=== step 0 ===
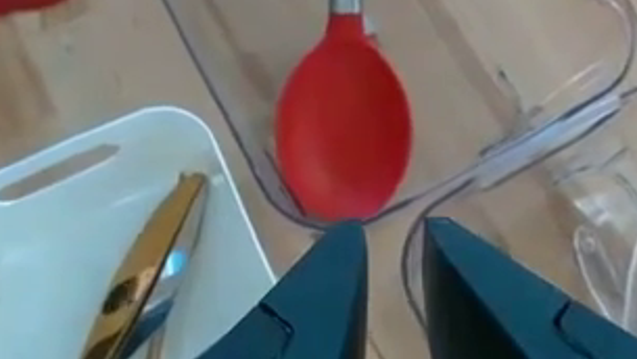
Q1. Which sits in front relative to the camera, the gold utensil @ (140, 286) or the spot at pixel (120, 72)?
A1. The gold utensil @ (140, 286) is closer.

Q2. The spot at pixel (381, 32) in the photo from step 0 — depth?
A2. I'd say 15.1 in.

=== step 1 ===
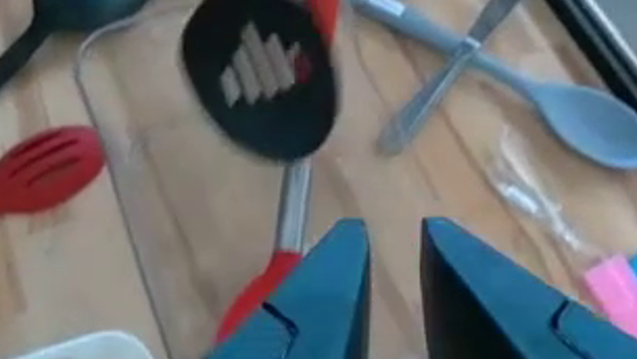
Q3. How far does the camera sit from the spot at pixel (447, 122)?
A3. 19.9 in from the camera.

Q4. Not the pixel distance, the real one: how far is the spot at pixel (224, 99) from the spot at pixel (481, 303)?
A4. Roughly 10.4 in.

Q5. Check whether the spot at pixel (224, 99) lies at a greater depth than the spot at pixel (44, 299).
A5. no

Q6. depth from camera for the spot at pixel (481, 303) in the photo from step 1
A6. Approximately 3.1 in.

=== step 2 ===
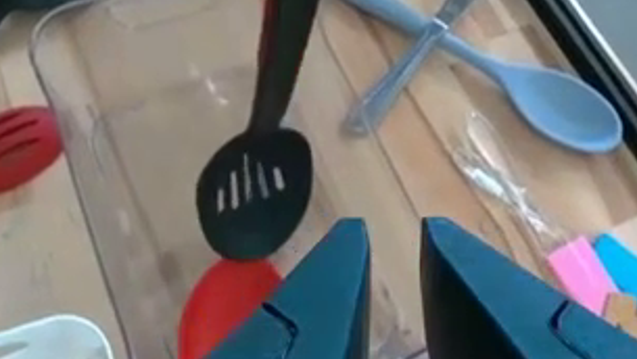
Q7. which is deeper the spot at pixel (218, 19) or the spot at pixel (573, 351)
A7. The spot at pixel (218, 19) is the farther one.

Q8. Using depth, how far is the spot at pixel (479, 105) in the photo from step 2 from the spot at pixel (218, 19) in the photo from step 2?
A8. My estimate is 8.2 in.

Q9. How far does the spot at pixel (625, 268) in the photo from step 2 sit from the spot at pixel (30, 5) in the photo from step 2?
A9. 17.9 in

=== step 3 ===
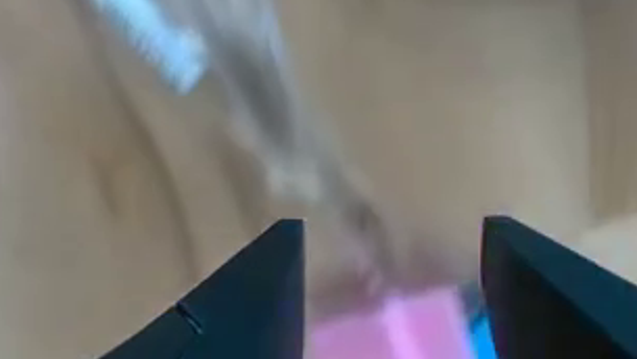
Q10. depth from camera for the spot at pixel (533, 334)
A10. The depth is 3.5 in.

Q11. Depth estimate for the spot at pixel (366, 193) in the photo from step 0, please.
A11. I'd say 13.5 in.

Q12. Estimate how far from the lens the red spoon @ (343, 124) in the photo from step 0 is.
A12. It's roughly 13.9 in from the lens.

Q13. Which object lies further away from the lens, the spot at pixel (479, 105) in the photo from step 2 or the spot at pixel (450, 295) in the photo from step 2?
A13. The spot at pixel (479, 105) in the photo from step 2, it's more distant.

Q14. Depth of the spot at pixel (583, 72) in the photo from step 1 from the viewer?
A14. Roughly 21.0 in from the viewpoint.

